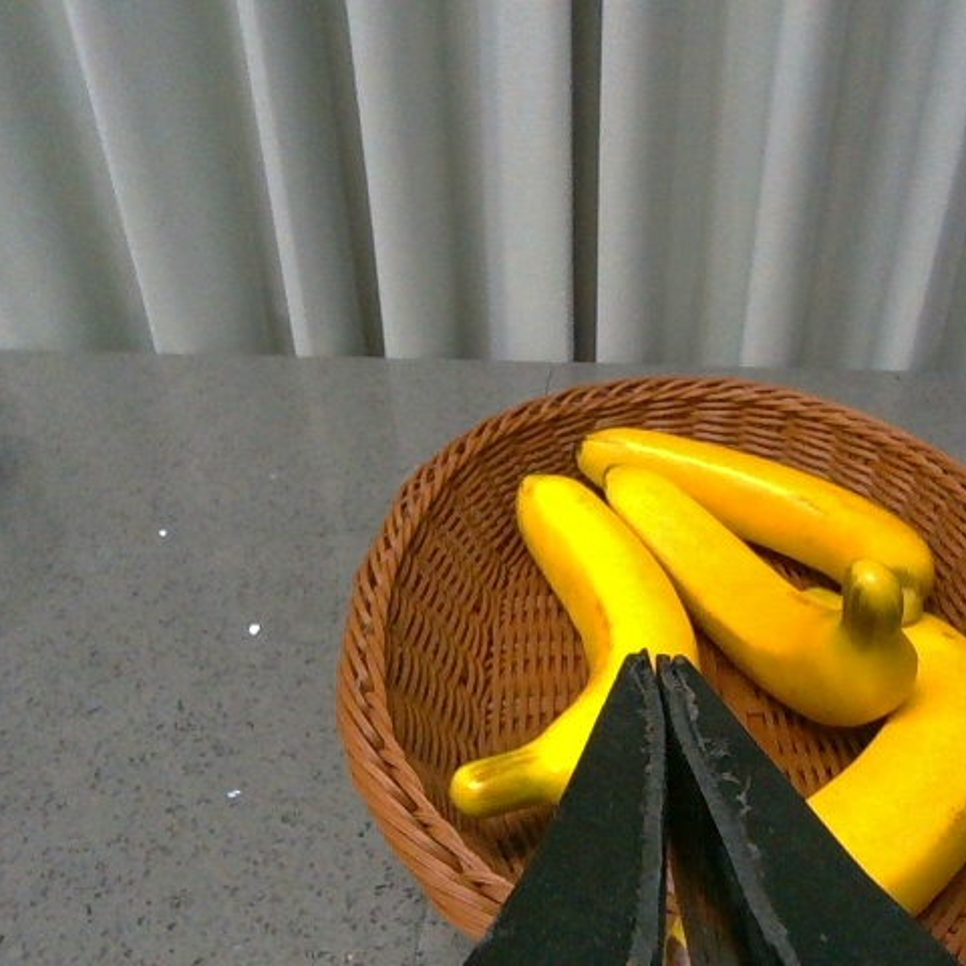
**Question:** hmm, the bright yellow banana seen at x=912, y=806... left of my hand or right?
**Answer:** right

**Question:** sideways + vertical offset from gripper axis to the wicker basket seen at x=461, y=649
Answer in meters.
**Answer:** 0.049 meters to the left, 0.147 meters down

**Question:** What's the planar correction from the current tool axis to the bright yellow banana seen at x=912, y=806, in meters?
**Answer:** 0.093 meters to the right, 0.125 meters down

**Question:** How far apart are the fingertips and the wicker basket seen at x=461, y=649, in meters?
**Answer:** roughly 0.232 meters

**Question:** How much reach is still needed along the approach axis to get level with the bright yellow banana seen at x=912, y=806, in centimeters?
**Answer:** roughly 7.9 centimeters

